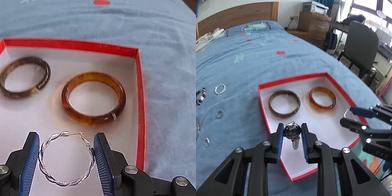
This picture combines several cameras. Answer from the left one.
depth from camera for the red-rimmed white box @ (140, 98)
17.7 cm

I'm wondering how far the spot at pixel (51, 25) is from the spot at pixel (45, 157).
25.3 cm

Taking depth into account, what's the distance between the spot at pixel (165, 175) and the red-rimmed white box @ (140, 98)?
8.6 cm

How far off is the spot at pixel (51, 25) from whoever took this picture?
31.0 cm

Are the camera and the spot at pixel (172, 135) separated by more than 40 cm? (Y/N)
N

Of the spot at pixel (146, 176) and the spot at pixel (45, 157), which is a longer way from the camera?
The spot at pixel (45, 157)

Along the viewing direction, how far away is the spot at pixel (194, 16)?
45.4 cm

